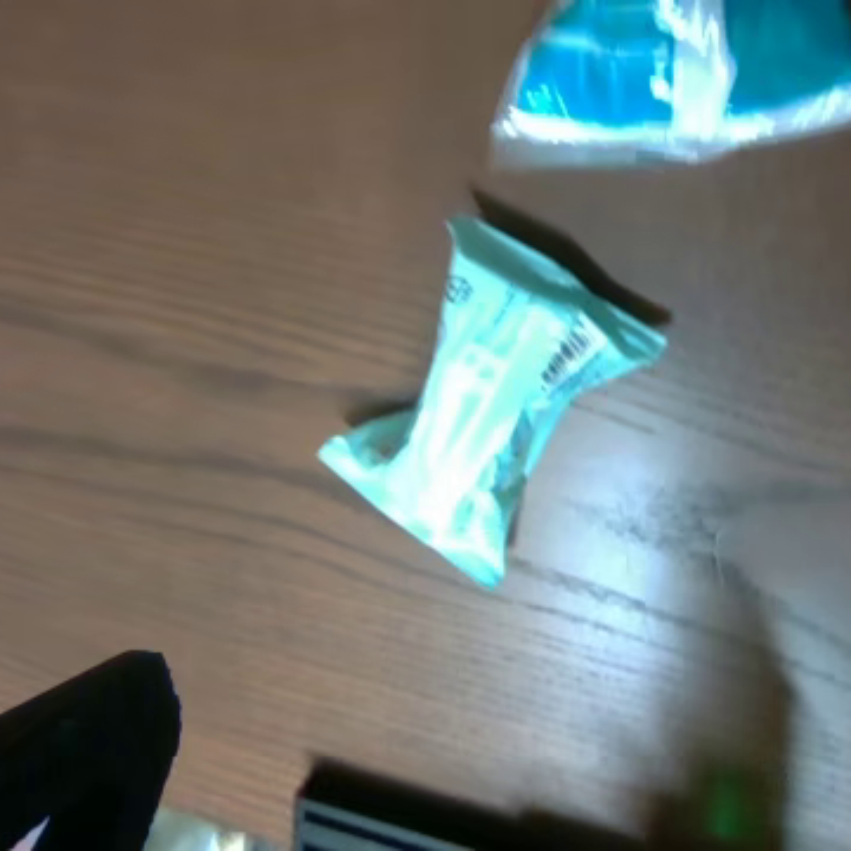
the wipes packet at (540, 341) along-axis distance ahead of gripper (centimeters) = 18
